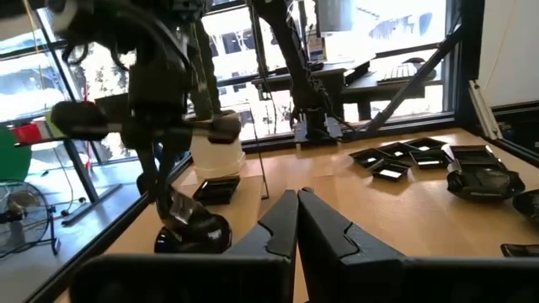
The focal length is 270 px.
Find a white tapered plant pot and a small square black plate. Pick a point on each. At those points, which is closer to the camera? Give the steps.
White tapered plant pot: at (217, 158), depth ≈ 63.4 cm
Small square black plate: at (214, 193), depth ≈ 43.5 cm
Comparison: 43.5 < 63.4
Closer: small square black plate
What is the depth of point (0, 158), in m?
2.150
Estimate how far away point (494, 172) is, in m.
0.412
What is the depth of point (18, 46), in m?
3.244
